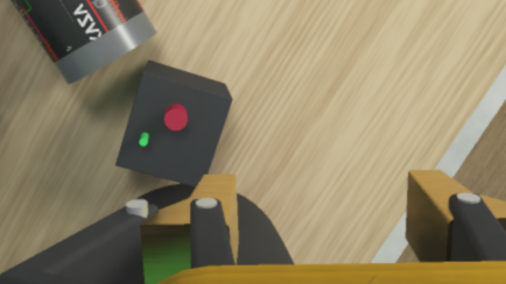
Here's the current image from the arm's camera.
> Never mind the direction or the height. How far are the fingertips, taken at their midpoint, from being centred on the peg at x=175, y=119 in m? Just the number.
0.044
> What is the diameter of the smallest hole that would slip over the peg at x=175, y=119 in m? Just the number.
0.013
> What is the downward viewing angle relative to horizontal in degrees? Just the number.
72
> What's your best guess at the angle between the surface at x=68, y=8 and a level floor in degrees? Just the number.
1
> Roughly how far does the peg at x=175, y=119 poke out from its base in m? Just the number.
0.012
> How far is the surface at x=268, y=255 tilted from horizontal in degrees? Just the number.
90
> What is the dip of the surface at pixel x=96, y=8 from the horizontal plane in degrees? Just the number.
22
